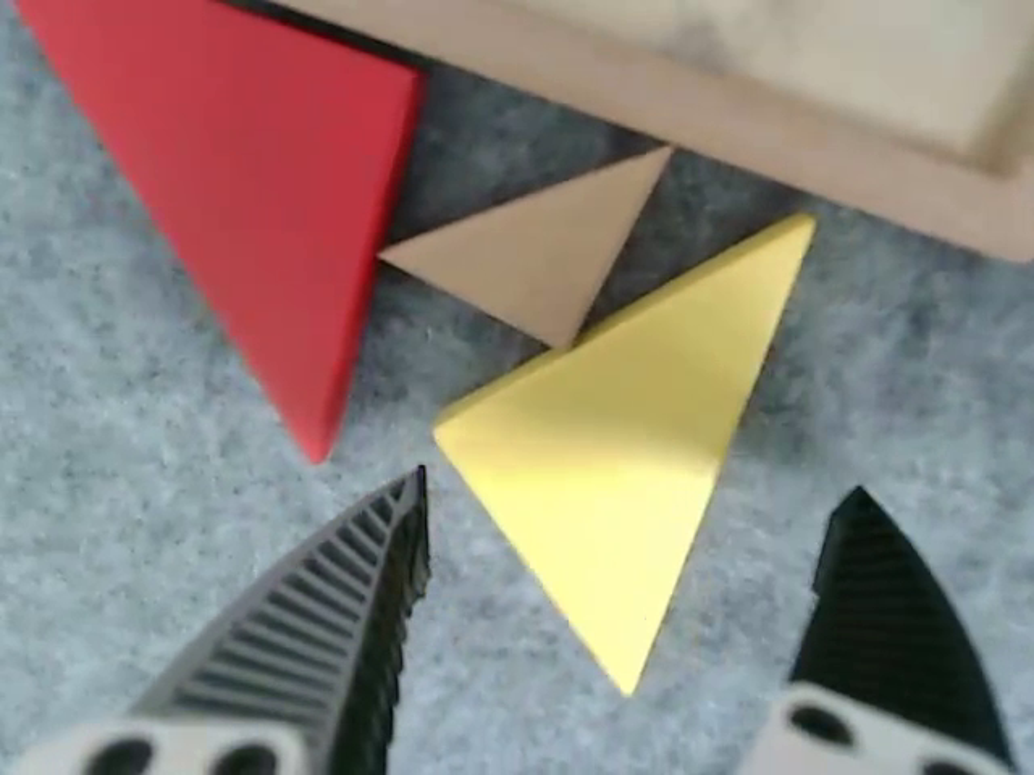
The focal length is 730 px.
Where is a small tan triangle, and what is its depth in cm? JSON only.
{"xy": [533, 259], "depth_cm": 12.1}
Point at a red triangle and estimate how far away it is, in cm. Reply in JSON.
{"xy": [243, 178], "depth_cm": 12.0}
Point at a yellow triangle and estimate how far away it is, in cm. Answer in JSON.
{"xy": [622, 428], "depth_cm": 13.0}
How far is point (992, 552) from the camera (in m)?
0.14
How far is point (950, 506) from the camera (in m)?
0.14
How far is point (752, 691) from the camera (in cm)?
15.9
